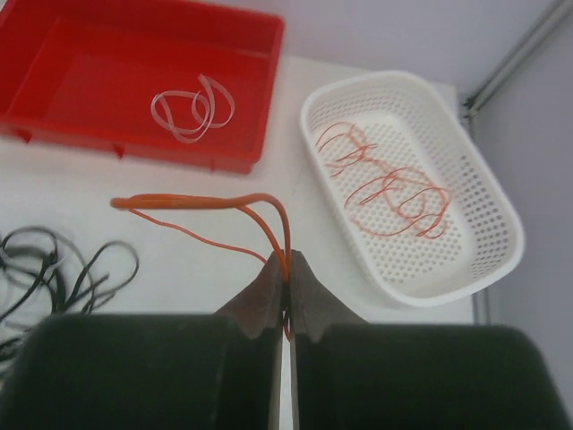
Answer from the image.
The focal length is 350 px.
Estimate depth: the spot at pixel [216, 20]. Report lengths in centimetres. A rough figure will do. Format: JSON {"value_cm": 60}
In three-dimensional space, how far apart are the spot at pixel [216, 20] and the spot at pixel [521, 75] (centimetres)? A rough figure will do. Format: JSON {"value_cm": 54}
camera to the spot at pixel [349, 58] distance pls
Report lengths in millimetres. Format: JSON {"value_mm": 670}
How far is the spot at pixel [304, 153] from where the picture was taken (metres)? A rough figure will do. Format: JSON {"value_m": 0.60}
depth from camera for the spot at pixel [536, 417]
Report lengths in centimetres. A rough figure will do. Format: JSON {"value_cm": 3}
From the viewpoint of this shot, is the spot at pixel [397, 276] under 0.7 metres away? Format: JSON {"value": true}
